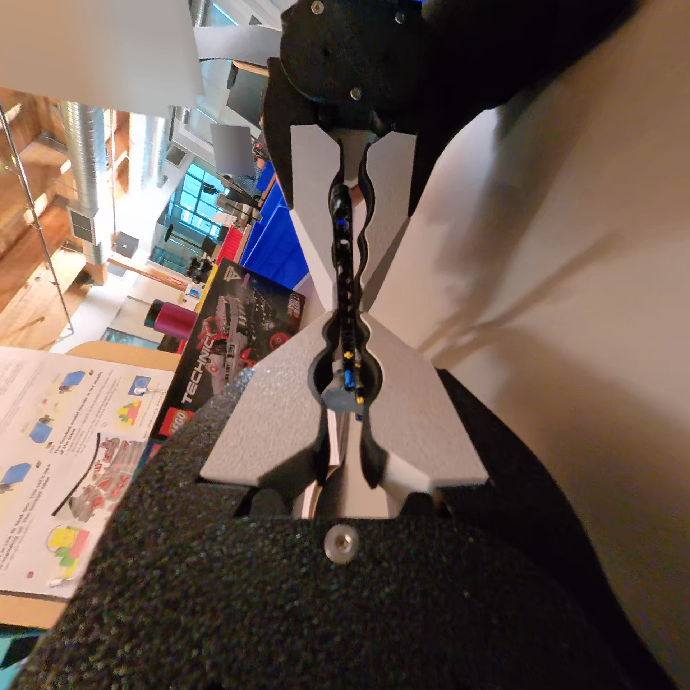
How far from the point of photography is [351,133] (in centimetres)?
16.4

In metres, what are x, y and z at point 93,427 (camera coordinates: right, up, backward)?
(-0.357, -0.118, -0.411)

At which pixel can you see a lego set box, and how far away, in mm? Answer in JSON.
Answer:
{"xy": [239, 336], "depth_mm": 399}

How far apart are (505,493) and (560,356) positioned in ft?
0.332

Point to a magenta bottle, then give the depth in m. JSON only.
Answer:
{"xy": [171, 317], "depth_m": 0.543}

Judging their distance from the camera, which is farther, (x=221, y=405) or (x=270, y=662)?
(x=221, y=405)

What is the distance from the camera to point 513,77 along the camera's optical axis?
0.195 meters

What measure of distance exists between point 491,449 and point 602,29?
27.2 centimetres

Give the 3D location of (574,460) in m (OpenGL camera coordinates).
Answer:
(0.092, -0.046, -0.116)

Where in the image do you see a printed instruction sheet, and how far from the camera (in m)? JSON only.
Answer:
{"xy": [56, 448], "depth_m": 0.394}

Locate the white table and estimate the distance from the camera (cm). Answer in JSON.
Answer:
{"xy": [541, 242], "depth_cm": 16.2}

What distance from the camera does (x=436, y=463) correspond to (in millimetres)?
68

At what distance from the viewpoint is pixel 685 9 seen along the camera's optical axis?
0.467ft

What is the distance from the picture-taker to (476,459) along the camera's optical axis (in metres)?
0.068

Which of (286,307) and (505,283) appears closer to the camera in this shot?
(505,283)

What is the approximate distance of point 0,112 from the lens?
98.35 inches

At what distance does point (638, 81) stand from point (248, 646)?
26.5cm

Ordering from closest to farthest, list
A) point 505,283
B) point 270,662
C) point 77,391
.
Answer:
point 270,662, point 505,283, point 77,391

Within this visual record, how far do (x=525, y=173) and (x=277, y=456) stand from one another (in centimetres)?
22.8

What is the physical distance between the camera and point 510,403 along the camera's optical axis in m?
0.145

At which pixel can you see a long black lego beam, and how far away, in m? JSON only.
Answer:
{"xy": [345, 261], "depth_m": 0.124}

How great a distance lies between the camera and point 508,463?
0.068 m
